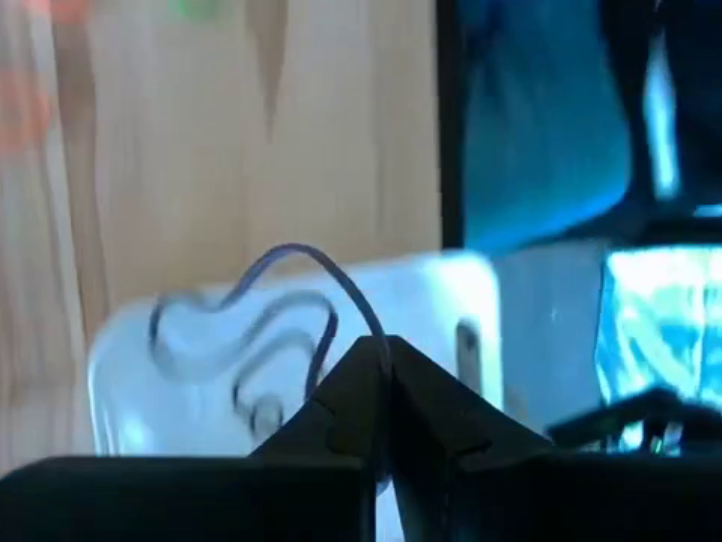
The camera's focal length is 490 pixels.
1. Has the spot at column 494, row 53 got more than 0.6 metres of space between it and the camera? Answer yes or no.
no
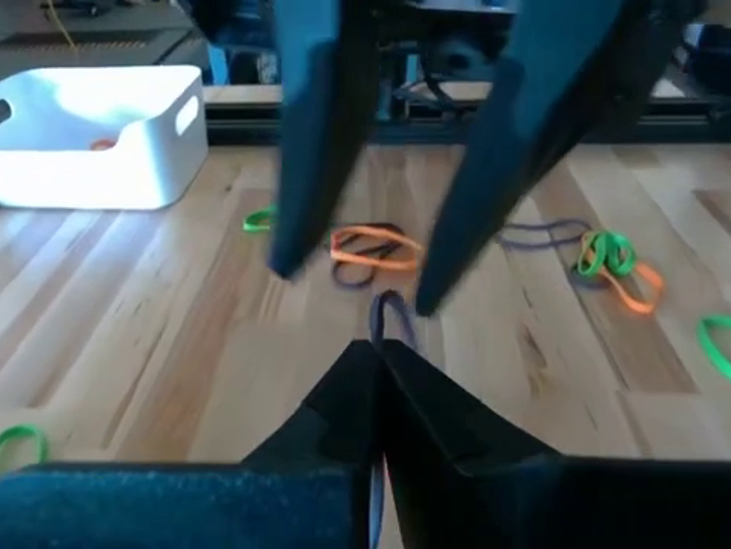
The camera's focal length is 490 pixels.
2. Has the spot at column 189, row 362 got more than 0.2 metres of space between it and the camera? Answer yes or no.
yes
